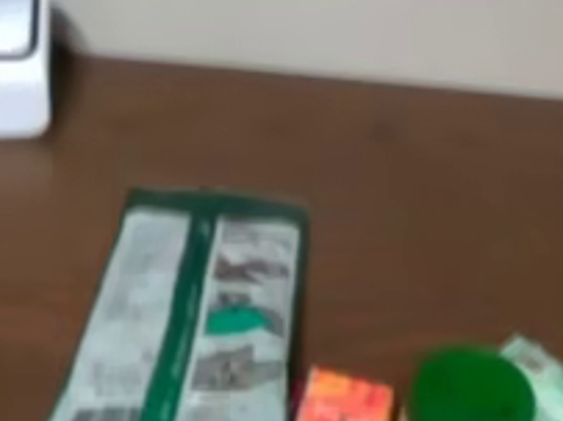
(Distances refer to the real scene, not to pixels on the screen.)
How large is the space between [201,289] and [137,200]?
124 mm

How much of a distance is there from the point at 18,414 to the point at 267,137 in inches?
12.75

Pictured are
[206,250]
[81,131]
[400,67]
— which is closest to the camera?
[206,250]

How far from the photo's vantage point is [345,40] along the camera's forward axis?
0.827 m

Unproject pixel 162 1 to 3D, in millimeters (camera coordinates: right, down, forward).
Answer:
(-108, -191, 812)

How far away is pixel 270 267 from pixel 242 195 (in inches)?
4.16

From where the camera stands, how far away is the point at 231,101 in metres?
0.808

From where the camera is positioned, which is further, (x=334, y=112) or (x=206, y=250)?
(x=334, y=112)

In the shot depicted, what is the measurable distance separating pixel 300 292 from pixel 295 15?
0.292 m

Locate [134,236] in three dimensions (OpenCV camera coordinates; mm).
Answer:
(-105, 18, 653)

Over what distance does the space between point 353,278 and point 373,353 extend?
6.8 centimetres

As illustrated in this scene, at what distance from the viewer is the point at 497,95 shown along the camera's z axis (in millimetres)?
851

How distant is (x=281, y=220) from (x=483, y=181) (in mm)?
184

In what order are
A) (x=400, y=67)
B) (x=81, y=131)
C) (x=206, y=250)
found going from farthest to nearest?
(x=400, y=67) > (x=81, y=131) > (x=206, y=250)

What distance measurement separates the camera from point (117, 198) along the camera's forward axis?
0.700 m

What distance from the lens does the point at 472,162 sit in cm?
76.8

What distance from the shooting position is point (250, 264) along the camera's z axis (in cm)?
61.8

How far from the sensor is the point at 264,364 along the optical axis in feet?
1.753

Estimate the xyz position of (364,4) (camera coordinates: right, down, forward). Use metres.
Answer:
(0.076, -0.187, 0.802)

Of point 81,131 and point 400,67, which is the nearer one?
point 81,131

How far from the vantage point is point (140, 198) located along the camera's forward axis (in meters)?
0.697

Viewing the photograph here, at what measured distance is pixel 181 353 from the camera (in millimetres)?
552
